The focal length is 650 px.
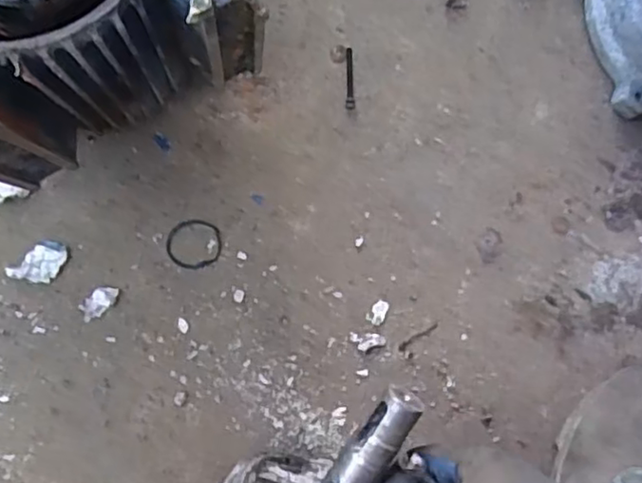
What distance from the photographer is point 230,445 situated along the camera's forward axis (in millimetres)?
536

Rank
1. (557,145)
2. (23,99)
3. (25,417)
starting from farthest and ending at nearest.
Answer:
(557,145)
(25,417)
(23,99)

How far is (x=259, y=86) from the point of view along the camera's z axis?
0.542 meters

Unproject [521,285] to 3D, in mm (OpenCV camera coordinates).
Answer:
(174, 38, 564)

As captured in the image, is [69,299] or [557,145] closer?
[69,299]

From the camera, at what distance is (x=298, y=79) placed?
0.546 metres

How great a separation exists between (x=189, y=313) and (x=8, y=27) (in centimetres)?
27.0

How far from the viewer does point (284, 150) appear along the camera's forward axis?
541mm

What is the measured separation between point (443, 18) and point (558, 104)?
12.6 cm

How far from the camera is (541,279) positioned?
56.5 cm

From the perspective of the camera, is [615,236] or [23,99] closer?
[23,99]

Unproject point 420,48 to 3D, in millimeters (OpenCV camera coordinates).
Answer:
(85, -166, 560)

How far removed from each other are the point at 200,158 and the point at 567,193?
318 millimetres

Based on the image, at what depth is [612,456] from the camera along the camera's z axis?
503mm

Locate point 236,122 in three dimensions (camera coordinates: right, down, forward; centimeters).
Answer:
(-7.0, -9.9, 54.0)

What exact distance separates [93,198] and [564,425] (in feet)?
1.425

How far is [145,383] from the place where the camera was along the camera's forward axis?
52.9cm

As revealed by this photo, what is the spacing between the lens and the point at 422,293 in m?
0.556

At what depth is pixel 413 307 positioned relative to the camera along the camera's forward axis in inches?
21.89

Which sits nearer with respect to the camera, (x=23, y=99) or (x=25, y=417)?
(x=23, y=99)

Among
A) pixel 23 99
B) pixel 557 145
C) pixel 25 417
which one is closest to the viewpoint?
pixel 23 99

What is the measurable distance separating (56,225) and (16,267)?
4.4 cm

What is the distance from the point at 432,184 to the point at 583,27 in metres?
0.196
